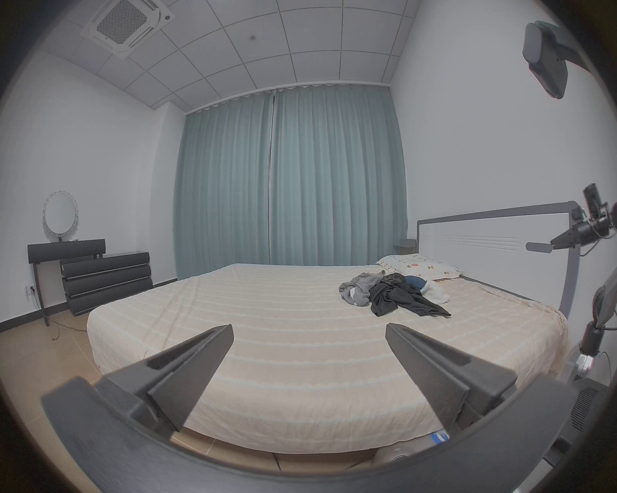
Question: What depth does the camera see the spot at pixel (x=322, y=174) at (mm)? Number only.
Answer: 1908

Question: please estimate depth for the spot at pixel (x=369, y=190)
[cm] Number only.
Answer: 187.3

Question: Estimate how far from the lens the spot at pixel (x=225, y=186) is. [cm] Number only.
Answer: 204.9

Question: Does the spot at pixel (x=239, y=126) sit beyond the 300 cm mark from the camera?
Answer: no

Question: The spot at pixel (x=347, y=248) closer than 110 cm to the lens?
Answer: no

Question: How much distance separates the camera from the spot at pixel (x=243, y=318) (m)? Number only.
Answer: 0.572

